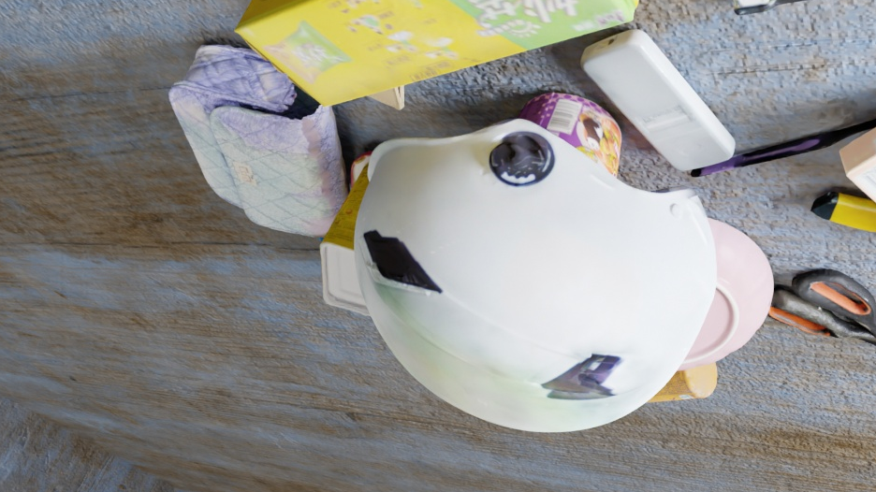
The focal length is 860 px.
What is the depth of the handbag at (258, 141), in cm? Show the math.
Edges: (174, 83), (341, 206)
True size ≈ 18.5 cm
Size in pixels = √((341 − 174)² + (206 − 83)²) = 207 px
Depth = focal length × true size / size in pixels = 860 × 18.5 / 207 = 76.9 cm
